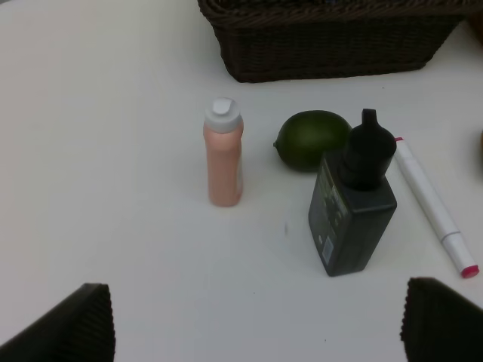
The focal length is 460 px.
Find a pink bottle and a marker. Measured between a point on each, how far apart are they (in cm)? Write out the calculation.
Pink bottle: at (225, 162), depth ≈ 38.1 cm
Marker: at (435, 204), depth ≈ 42.7 cm
Difference across the image ≈ 19.6 cm
Depth difference = 42.7 − 38.1 = 4.6 cm
Distance = √(difference across the image² + depth difference²) = √(19.6² + 4.6²) = 20.1 cm
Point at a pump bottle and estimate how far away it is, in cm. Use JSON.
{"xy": [352, 204], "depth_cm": 30.9}
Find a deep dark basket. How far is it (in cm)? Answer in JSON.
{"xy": [332, 53], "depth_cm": 51.0}
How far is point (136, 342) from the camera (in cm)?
35.9
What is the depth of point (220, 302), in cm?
38.0
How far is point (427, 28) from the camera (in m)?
0.487
